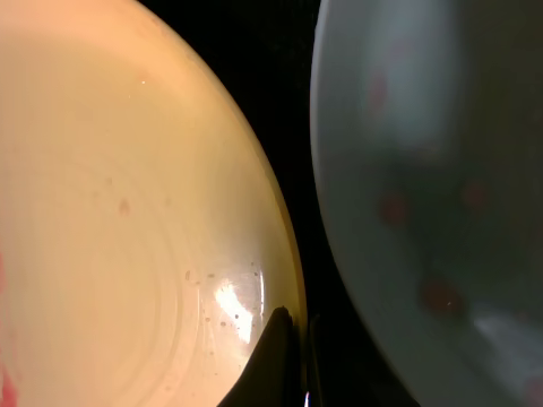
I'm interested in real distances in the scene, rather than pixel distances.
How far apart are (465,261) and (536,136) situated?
33 mm

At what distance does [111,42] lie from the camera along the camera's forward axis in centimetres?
10.3

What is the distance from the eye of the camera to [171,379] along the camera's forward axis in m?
0.112

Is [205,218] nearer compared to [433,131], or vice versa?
[433,131]

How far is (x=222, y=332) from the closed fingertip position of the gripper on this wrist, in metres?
0.021

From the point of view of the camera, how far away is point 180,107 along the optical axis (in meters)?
0.102

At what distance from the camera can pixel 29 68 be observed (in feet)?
0.369

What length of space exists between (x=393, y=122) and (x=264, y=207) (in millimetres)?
39

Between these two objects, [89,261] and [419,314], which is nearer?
[419,314]

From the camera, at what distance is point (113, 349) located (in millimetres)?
116

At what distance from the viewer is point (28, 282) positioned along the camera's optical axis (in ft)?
0.400

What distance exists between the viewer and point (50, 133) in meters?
0.115

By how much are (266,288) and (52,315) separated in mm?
73

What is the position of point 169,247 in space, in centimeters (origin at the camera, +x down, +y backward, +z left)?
(1.3, -10.8, 2.9)

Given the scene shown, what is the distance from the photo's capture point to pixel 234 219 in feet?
0.333

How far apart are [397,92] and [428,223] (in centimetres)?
3.1

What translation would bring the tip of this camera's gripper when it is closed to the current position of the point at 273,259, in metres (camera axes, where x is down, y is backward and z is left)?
(-0.020, -0.003, 0.004)

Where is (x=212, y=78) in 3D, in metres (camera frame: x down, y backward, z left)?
(-0.033, -0.098, 0.016)

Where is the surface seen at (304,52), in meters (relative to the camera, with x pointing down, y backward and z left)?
(-0.040, -0.097, -0.009)

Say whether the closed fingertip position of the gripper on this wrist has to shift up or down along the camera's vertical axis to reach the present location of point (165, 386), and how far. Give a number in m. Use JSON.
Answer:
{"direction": "down", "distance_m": 0.021}

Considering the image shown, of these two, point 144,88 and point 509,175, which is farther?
point 144,88

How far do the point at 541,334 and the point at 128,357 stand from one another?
11.3 centimetres

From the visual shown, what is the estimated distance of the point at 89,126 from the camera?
0.365 ft

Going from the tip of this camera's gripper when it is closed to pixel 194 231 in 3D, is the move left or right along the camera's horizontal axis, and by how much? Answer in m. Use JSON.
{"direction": "left", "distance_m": 0.026}
